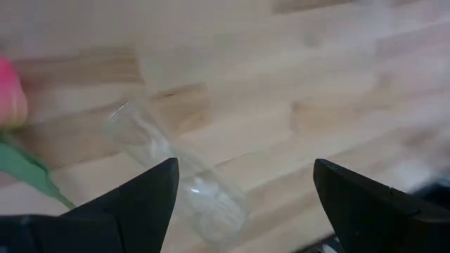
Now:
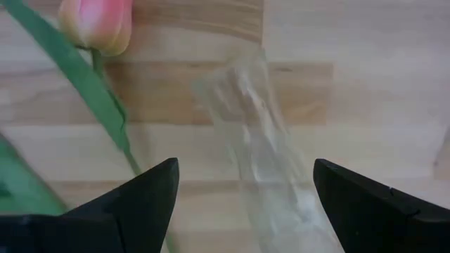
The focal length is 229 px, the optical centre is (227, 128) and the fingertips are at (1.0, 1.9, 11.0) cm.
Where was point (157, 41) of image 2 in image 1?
[53, 101]
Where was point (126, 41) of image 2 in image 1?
[25, 111]
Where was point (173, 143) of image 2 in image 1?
[95, 176]
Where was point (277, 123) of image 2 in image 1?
[169, 137]
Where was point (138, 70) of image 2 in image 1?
[43, 128]
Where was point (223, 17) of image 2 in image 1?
[106, 71]
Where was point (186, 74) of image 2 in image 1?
[88, 119]
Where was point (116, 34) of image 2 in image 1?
[14, 111]
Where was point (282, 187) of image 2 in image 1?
[189, 179]
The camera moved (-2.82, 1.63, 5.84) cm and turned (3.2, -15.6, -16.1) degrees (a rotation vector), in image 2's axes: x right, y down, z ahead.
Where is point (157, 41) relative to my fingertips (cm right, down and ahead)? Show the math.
In image 1: (53, 101)
Lens distortion: small
Corrected for the turn = (53, 101) rotated by (-3.2, 15.6, 16.1) degrees = (146, 84)
Shift in y = 84 − 41 = 43 px
Pixels from centre = 84 − 128 = -44 px
Depth = (focal length × move down − pixels from centre × move ahead) / shift = (229 × 1.63 − (-44) × 5.84) / 43 = (373.27 − (-256.96)) / 43 = 630.23 / 43 = 14.7 cm
Right of the camera = (x − centre x) × depth / focal length = (157 − 227) × 14.7 / 229 = -4.5 cm
Down from the camera = (y − centre y) × depth / focal length = (41 − 128) × 14.7 / 229 = -5.6 cm
Offset = (right, down, depth) − fingertips = (-4.5, -5.6, 14.7) − (1.0, 1.9, 11.0) = (-5.5, -7.5, 3.7) cm
Between the fingers? no
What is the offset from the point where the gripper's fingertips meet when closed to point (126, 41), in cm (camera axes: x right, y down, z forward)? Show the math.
In image 1: (25, 111)
Lens distortion: small
Corrected for the turn = (25, 111) rotated by (-3.2, 15.6, 16.1) degrees = (125, 87)
Shift in y = 87 − 41 = 46 px
Pixels from centre = 87 − 128 = -41 px
Depth = (focal length × move down − pixels from centre × move ahead) / shift = (229 × 1.63 − (-41) × 5.84) / 46 = (373.27 − (-239.44)) / 46 = 612.71 / 46 = 13.3 cm
Right of the camera = (x − centre x) × depth / focal length = (126 − 227) × 13.3 / 229 = -5.9 cm
Down from the camera = (y − centre y) × depth / focal length = (41 − 128) × 13.3 / 229 = -5.1 cm
Offset = (right, down, depth) − fingertips = (-5.9, -5.1, 13.3) − (1.0, 1.9, 11.0) = (-6.9, -7.0, 2.3) cm
Between the fingers? no
